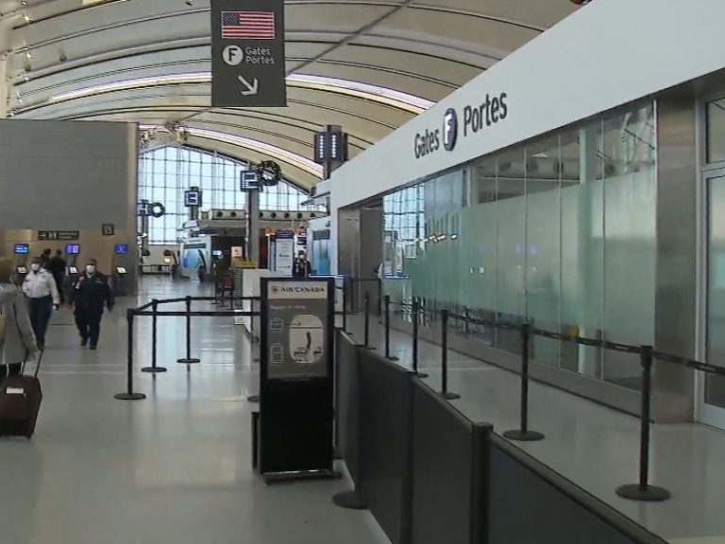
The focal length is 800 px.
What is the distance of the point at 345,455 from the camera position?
568 centimetres

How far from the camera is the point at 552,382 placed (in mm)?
10035

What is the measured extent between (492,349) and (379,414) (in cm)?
788

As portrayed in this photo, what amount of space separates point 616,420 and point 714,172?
8.37ft

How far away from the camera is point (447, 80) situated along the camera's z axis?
140 feet

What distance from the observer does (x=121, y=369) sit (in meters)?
10.8

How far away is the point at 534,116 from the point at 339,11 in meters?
25.6

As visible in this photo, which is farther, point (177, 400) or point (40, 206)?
point (40, 206)

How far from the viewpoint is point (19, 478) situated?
5.46 meters

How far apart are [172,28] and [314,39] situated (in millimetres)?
6636

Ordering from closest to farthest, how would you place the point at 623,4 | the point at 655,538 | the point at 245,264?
the point at 655,538
the point at 623,4
the point at 245,264

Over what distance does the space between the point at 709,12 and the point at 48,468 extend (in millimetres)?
6481

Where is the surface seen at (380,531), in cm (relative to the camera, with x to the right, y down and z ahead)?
(10, 148, 457)

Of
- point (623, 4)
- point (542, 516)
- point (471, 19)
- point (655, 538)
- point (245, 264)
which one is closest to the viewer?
point (655, 538)

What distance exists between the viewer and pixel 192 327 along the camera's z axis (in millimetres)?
17632

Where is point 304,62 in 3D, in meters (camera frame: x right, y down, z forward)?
(-3.10, -11.22, 42.59)

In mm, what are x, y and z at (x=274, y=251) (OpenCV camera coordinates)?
(-2830, -653, 25516)

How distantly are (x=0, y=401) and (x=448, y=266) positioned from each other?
9.39 metres

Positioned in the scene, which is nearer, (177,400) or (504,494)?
(504,494)

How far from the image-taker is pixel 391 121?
54383mm

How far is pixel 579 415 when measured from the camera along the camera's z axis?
803 cm

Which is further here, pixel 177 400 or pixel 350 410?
pixel 177 400

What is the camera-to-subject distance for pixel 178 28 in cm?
3560
